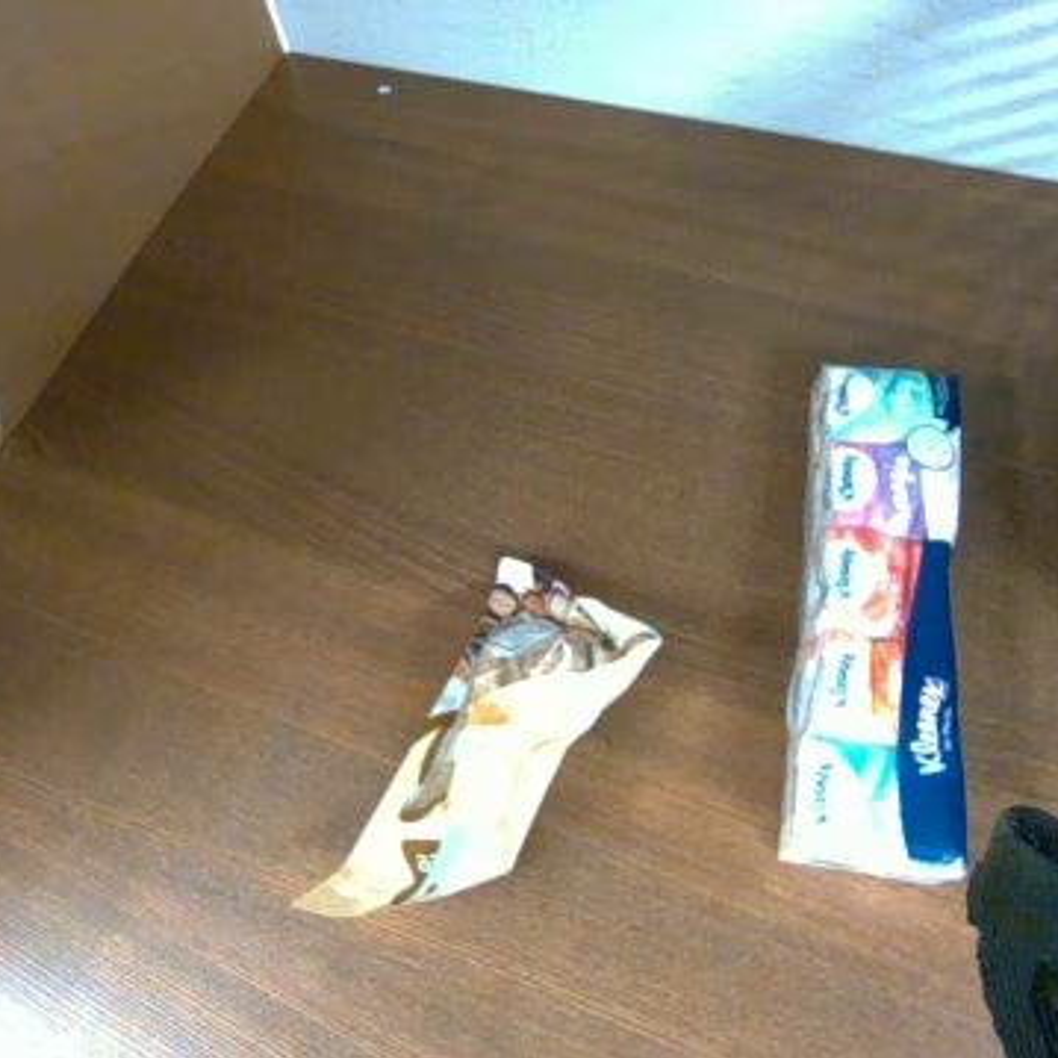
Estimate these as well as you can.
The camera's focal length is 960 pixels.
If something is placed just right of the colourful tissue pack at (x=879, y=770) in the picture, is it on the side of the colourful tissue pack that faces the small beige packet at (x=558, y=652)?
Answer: no
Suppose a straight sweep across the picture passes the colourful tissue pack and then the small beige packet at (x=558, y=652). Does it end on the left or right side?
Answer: left
